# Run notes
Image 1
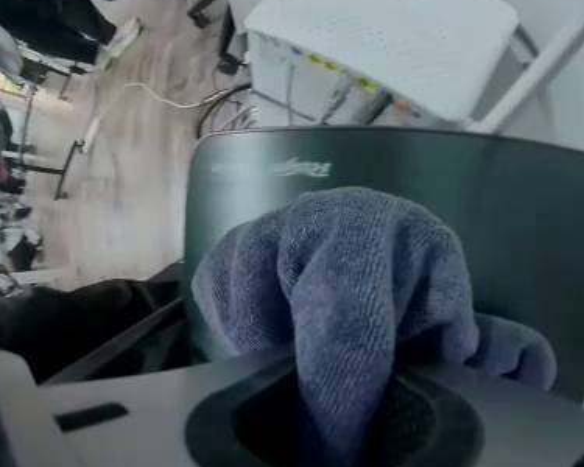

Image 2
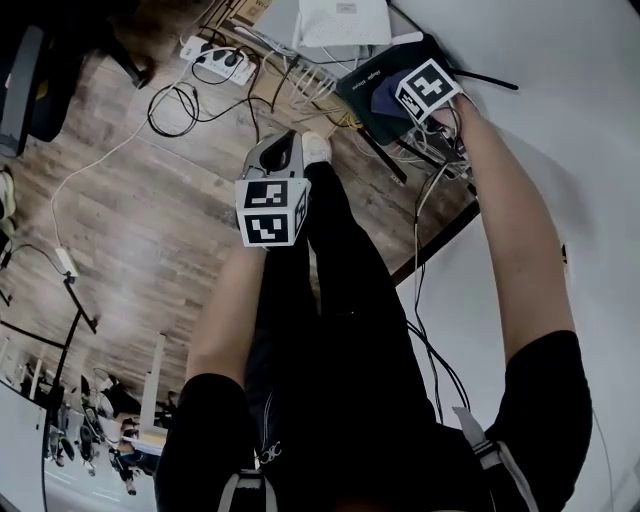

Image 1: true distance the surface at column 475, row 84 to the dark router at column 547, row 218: 82 mm
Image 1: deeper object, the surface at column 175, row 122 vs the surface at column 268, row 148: the surface at column 175, row 122
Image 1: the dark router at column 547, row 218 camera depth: 67 mm
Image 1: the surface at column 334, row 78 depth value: 141 mm
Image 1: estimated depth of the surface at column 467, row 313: 68 mm
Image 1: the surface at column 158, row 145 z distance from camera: 854 mm
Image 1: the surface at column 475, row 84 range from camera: 89 mm
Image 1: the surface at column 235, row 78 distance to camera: 692 mm
